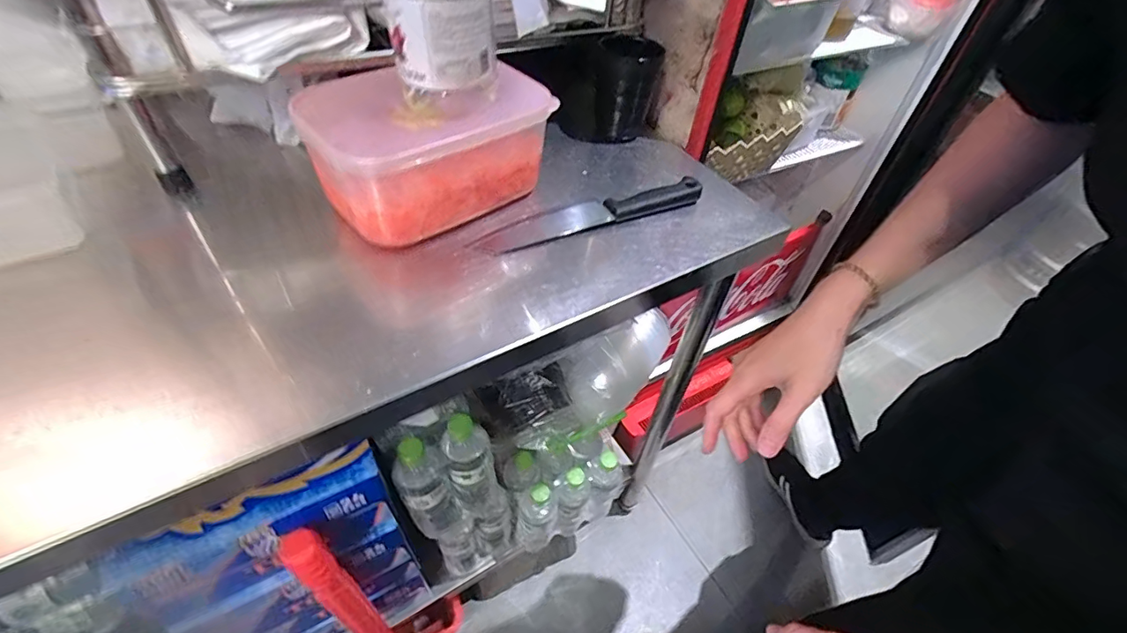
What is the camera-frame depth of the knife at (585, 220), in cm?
53.1
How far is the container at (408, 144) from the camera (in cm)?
50.4
